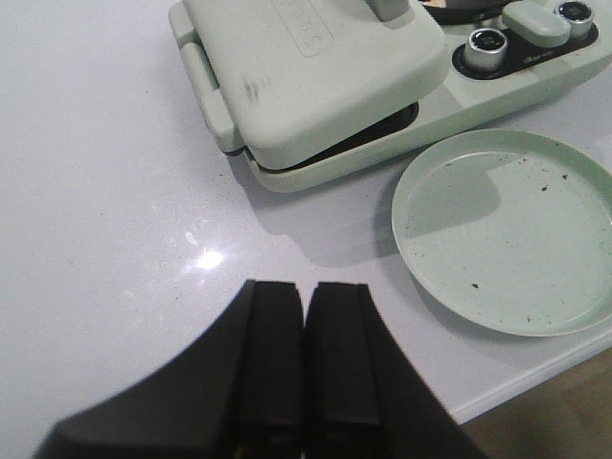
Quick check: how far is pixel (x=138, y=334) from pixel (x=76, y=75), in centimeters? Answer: Close to 33.3 centimeters.
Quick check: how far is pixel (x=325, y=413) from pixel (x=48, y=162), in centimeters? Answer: Close to 48.6 centimeters.
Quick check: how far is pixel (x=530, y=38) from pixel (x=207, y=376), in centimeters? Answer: Close to 38.9 centimeters.
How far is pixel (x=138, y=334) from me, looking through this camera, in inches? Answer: 14.7 inches or so.
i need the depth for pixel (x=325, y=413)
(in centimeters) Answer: That's 7.3 centimeters.
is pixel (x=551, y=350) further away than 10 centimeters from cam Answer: Yes
